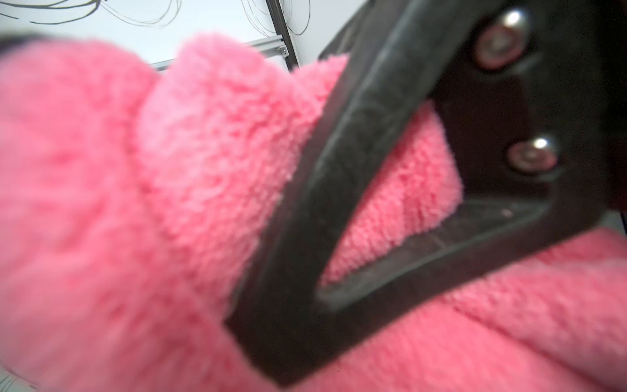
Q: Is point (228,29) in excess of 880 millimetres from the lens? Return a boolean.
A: False
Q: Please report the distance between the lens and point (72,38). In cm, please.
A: 43.2 centimetres
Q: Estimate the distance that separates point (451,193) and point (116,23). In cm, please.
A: 71.4 centimetres
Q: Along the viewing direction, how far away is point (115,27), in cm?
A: 47.3 centimetres
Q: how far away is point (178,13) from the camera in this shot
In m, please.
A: 0.554 metres
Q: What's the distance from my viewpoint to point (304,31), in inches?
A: 28.3 inches
